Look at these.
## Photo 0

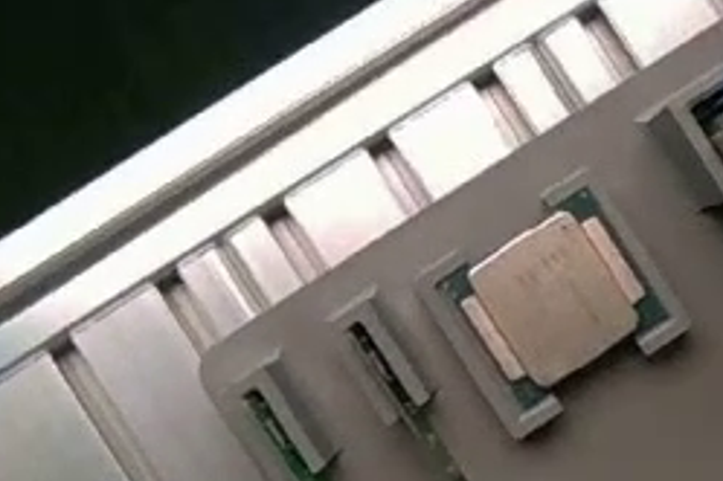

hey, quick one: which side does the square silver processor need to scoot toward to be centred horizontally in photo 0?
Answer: left
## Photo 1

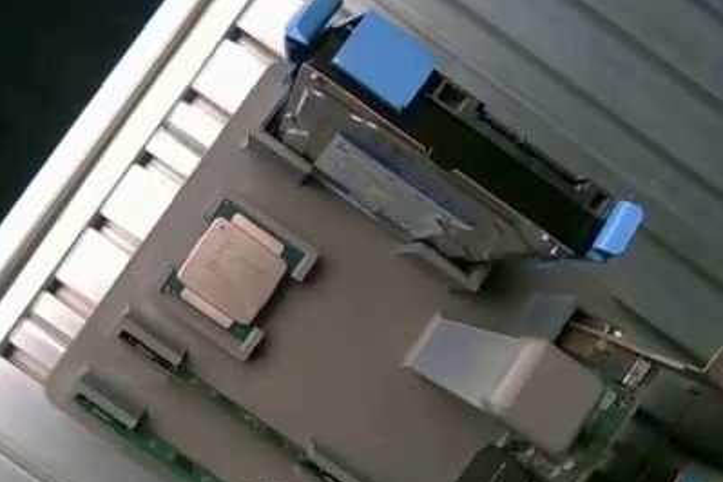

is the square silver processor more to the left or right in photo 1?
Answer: left
